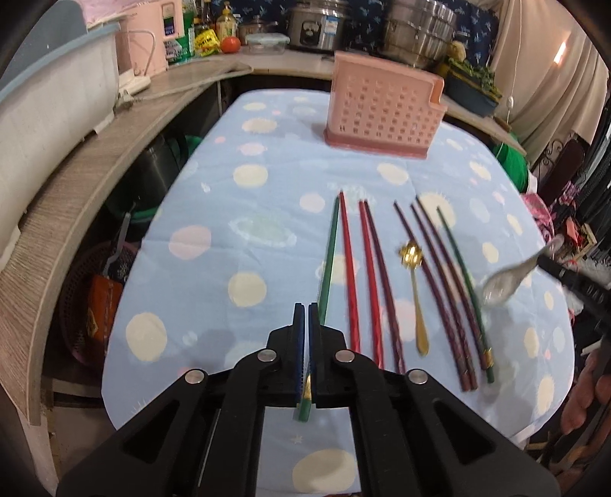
The green chopstick at pixel (328, 260) — depth?
(A) 77.0 cm
(B) 41.8 cm
(C) 22.7 cm
(D) 141.7 cm
Answer:
C
Which has the lower depth value, the gold spoon at pixel (415, 294) or pixel (235, 161)?
(A) pixel (235, 161)
(B) the gold spoon at pixel (415, 294)
Answer:
B
How far apart are the pink perforated holder at pixel (382, 111) and the gold spoon at pixel (415, 294) in real space, point to point?
(A) 64.7 cm
(B) 25.1 cm
(C) 40.3 cm
Answer:
B
Judging by depth only, is the blue spotted tablecloth at pixel (229, 191) nearer to the viewer than pixel (343, 433)?
(A) Yes
(B) No
Answer:
B
Does the pink perforated holder at pixel (382, 111) or pixel (123, 323) sit farther from the camera?
(A) the pink perforated holder at pixel (382, 111)
(B) pixel (123, 323)
Answer:
A
Depth of pixel (357, 302) from the viewer?
(A) 52.0 cm
(B) 82.5 cm
(C) 20.6 cm
(D) 32.7 cm
Answer:
C
Please tell me the depth of pixel (294, 233) as seen from the camera.
(A) 24.1 cm
(B) 9.1 cm
(C) 14.8 cm
(D) 5.6 cm
Answer:
A
